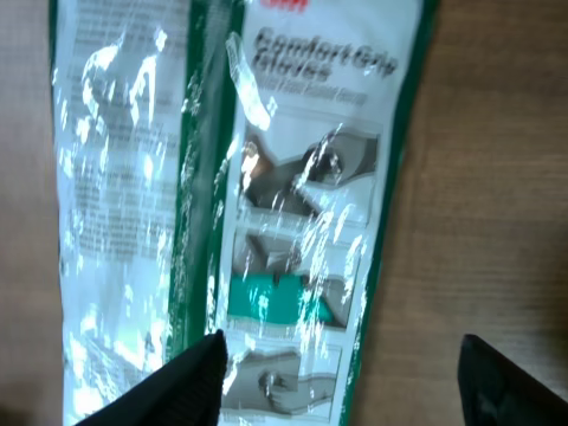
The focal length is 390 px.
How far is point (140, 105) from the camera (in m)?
0.157
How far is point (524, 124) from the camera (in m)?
0.152
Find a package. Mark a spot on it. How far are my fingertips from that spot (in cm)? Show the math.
Where the fingertips would meet: pixel (341, 353), depth: about 9.5 cm
Package: pixel (233, 101), depth: about 15.4 cm
Forward = object depth - fingertip depth = 15.4 - 9.5 = 5.9 cm
Right of the fingertips: about -4.3 cm
Down from the fingertips: about -7.9 cm
Distance = sqrt(forward^2 + right^2 + down^2) = sqrt(5.9^2 + (-4.3)^2 + (-7.9)^2) = 10.8 cm
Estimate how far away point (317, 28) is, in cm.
14.6
